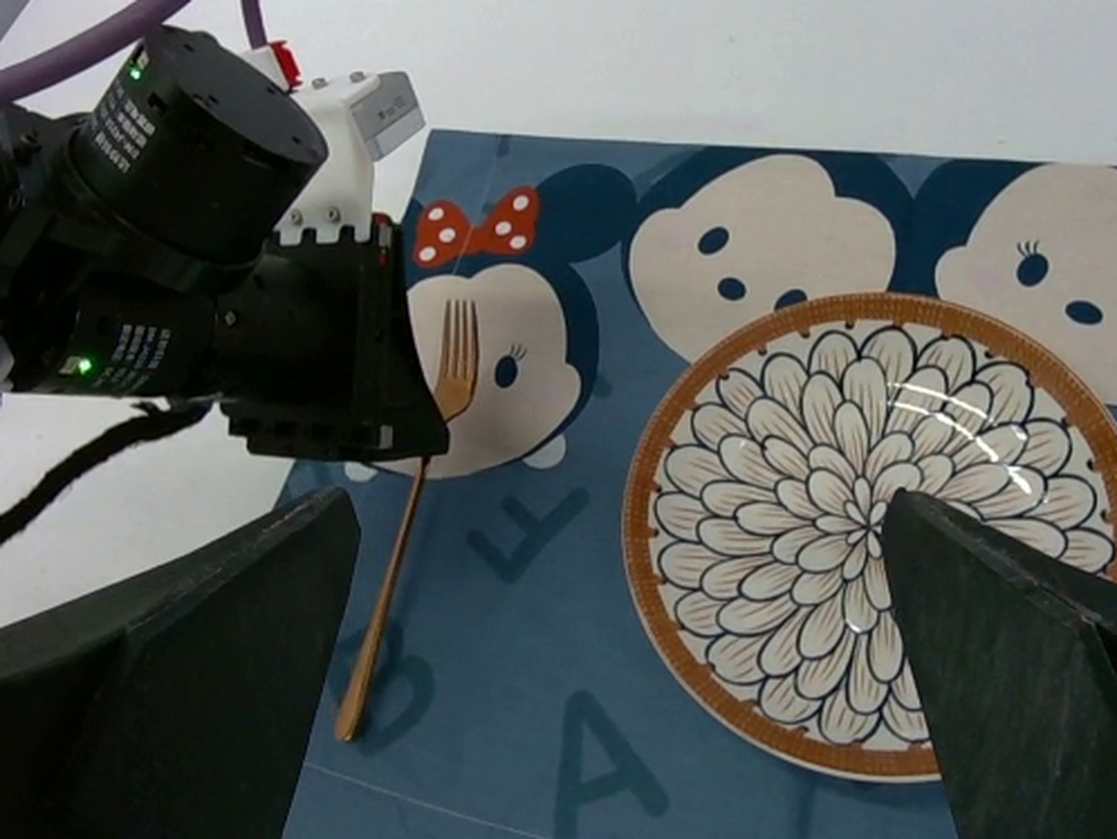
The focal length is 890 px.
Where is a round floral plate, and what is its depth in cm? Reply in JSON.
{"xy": [842, 402], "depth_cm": 40.6}
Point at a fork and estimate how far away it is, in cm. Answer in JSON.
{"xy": [454, 391], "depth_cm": 47.2}
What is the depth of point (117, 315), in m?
0.260
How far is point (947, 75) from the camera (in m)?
0.490
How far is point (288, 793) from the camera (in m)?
0.121
